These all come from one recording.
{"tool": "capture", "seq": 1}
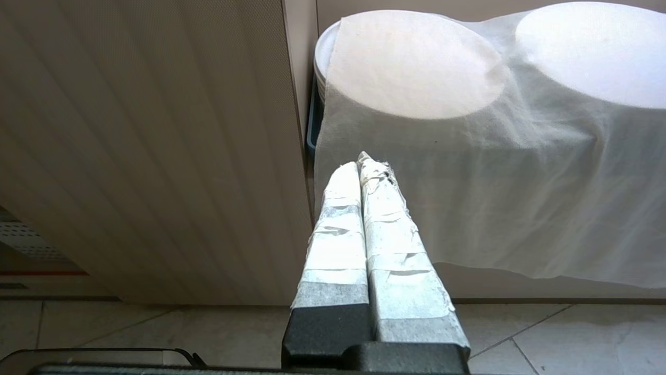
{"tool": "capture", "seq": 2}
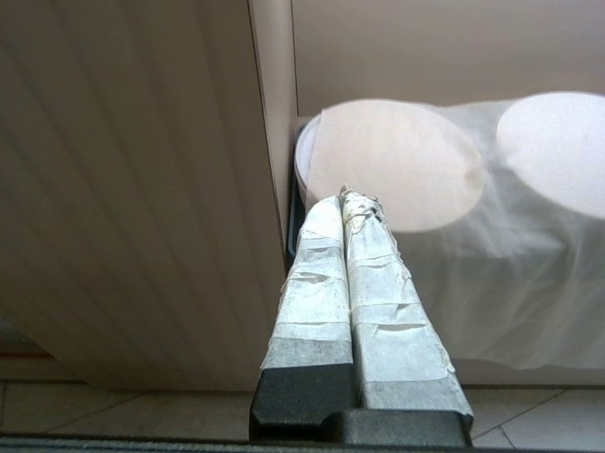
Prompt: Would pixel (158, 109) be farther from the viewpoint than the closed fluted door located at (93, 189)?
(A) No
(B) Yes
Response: (A) No

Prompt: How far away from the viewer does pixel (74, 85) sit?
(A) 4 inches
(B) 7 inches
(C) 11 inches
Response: (C) 11 inches

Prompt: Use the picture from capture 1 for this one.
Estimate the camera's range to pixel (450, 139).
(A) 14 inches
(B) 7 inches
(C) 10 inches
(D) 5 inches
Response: (A) 14 inches

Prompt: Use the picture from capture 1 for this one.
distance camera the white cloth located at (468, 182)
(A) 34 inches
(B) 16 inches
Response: (B) 16 inches

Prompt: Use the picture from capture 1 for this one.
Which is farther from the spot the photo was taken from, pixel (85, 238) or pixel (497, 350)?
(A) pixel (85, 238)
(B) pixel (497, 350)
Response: (B) pixel (497, 350)

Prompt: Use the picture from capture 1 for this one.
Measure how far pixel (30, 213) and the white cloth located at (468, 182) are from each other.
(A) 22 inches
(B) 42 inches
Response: (A) 22 inches

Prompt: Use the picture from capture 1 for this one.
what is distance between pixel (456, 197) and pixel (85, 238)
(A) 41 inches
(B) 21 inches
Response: (B) 21 inches

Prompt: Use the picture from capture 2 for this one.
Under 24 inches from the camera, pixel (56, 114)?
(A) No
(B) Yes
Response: (B) Yes

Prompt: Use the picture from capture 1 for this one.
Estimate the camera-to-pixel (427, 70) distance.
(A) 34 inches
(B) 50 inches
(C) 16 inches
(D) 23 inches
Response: (C) 16 inches

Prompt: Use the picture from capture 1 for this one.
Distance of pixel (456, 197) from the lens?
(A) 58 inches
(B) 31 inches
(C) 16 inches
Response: (C) 16 inches

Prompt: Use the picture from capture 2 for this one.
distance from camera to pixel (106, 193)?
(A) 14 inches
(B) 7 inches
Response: (A) 14 inches

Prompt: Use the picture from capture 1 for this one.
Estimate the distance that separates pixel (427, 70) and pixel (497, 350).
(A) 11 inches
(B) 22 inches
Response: (B) 22 inches

